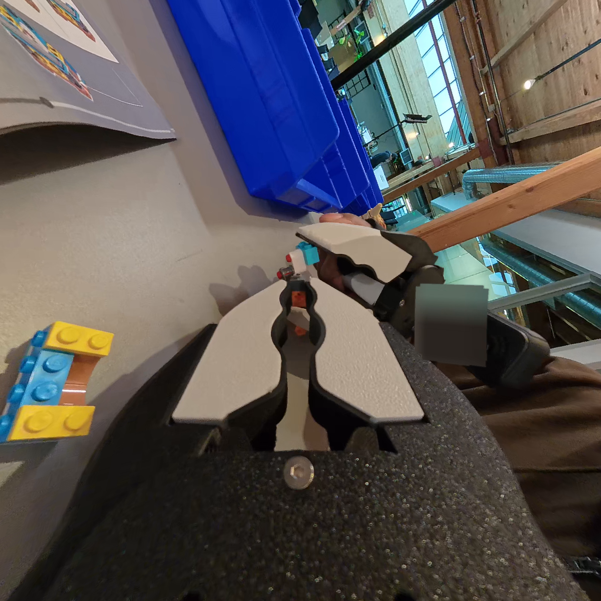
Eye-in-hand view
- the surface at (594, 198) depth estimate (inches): 131
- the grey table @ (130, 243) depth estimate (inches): 5
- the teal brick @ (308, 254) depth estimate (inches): 6
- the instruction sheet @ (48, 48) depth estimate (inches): 4
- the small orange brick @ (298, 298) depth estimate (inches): 5
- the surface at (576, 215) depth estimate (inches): 134
